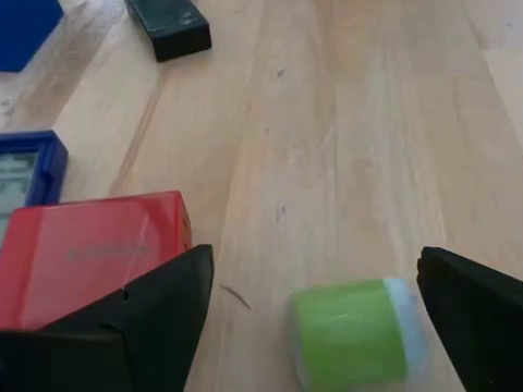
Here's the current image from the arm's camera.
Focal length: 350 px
<question>Shift needed to aim at the green roll located at [349, 333], excluding any forward motion? No need to be exact.</question>
<answer>0.01 metres to the right, 0.02 metres down</answer>
<question>Robot, is the red block located at [82, 256] under 0.2 metres from your finger tips? Return a boolean.</question>
<answer>True</answer>
